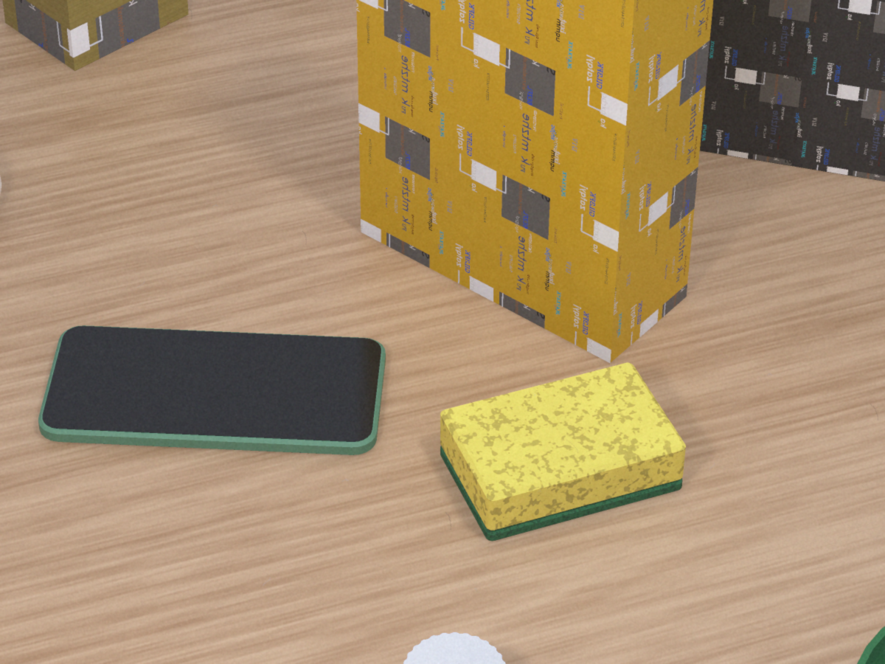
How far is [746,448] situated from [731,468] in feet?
0.05

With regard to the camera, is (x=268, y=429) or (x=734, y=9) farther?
(x=734, y=9)

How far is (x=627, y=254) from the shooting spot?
3.901 ft

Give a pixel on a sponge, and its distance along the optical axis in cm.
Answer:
[561,451], 114.0 cm

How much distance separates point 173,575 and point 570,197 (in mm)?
254

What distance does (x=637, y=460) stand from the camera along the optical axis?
1138 millimetres

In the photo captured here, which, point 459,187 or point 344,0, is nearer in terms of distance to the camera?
point 459,187

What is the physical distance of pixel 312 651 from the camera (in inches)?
42.81

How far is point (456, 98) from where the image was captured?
119.7 cm

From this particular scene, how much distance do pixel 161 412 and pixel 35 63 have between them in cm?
30.8

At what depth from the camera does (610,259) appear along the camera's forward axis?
1.19 metres

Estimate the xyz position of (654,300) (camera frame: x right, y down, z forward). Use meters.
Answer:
(0.103, -0.015, 1.236)

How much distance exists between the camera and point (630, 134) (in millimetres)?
1139

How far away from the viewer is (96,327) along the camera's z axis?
123.2 cm

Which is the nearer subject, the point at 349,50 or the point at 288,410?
the point at 288,410

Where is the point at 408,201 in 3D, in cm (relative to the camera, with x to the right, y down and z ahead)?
(-1.7, -6.5, 126.2)

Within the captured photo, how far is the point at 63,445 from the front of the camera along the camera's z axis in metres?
1.18

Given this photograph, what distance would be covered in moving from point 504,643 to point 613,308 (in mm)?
191
